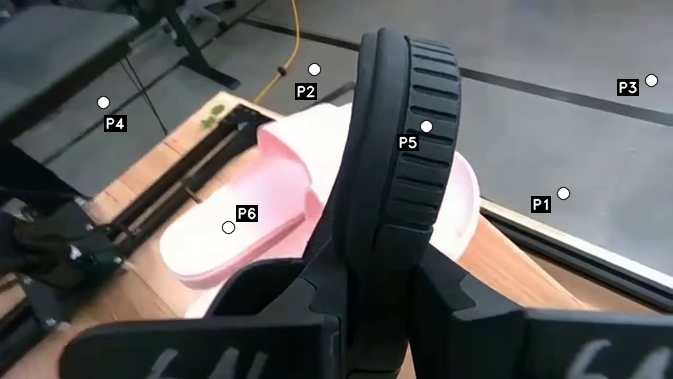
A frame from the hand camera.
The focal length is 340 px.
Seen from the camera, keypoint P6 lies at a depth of 0.28 meters.
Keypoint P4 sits 2.47 meters from the camera.
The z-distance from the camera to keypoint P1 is 1.36 meters.
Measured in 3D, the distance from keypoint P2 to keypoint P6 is 2.06 meters.
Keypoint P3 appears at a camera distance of 1.62 meters.
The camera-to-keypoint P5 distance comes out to 0.08 meters.
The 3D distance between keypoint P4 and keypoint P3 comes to 3.34 meters.
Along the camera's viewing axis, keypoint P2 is 2.18 meters out.
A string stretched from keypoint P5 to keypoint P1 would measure 1.55 meters.
